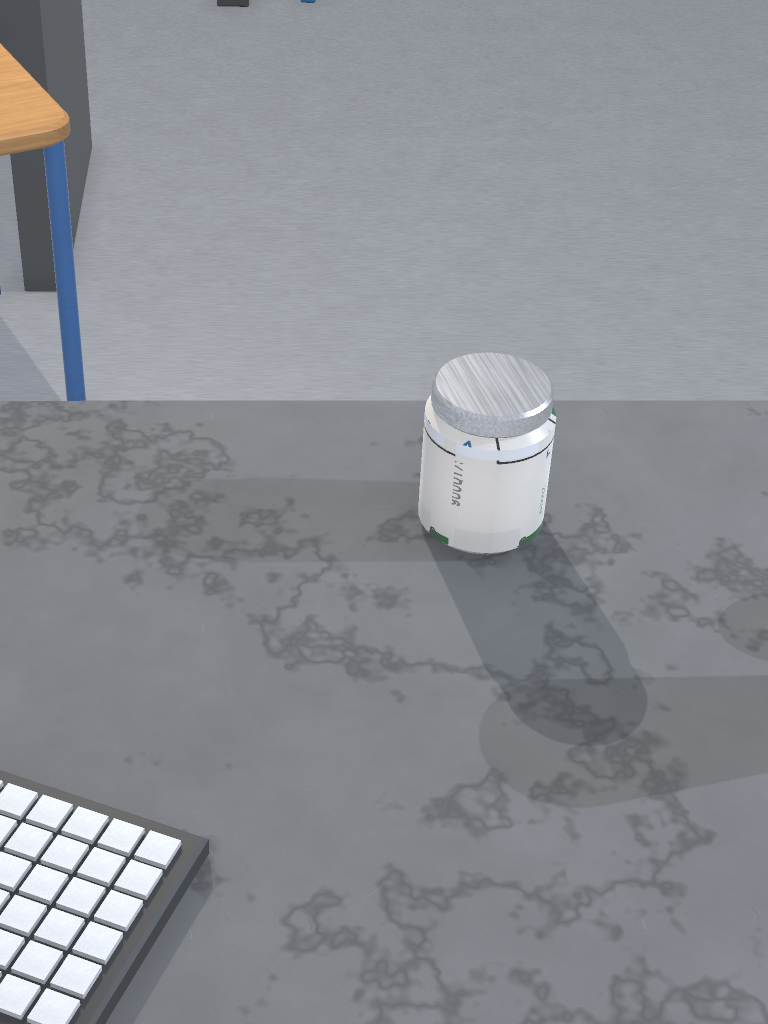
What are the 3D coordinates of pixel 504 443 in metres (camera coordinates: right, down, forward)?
(0.067, -0.038, 0.911)

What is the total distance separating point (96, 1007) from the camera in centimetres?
68.9

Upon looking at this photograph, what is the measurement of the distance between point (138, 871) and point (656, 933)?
0.239 metres

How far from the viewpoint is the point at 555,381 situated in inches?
99.93

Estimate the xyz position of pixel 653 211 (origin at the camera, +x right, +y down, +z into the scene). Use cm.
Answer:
(49.7, -55.4, 300.9)

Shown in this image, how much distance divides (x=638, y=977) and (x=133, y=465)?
461 millimetres

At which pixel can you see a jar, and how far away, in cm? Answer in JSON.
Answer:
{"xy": [486, 453], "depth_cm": 91.1}

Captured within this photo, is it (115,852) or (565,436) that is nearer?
(115,852)

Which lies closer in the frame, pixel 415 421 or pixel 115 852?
pixel 115 852

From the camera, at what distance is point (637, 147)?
322.5 cm

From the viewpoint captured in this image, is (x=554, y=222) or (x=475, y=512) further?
(x=554, y=222)

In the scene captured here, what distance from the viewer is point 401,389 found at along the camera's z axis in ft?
8.211

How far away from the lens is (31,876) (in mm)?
739

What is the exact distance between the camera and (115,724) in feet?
2.757

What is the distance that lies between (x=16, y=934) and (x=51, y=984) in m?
0.034

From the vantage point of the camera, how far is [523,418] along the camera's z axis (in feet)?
2.967

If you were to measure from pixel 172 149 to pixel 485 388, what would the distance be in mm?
2343

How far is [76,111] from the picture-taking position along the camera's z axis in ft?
9.380
